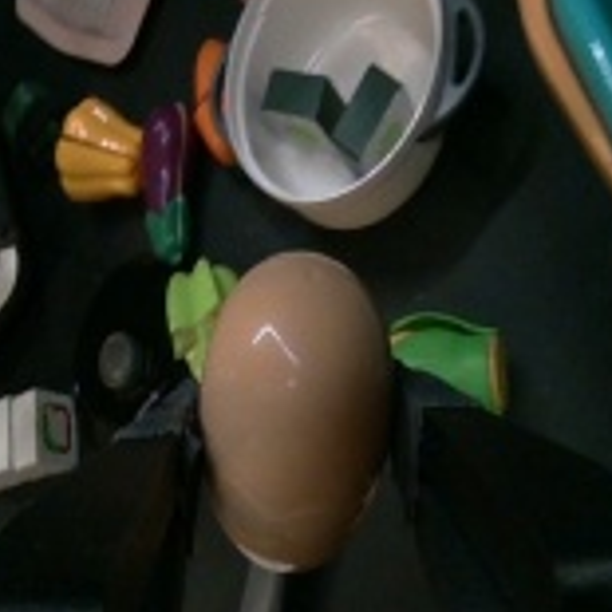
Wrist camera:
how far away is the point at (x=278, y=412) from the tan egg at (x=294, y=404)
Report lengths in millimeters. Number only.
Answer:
3
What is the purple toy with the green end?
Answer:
A toy eggplant
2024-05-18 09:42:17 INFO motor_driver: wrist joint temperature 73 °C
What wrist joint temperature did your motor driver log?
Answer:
73 °C
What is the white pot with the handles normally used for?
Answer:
Cooking food
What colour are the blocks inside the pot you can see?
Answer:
The blocks inside the pot are dark green.
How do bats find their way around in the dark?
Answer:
Many bats use echolocation, making high-pitched sounds and listening for the echoes.
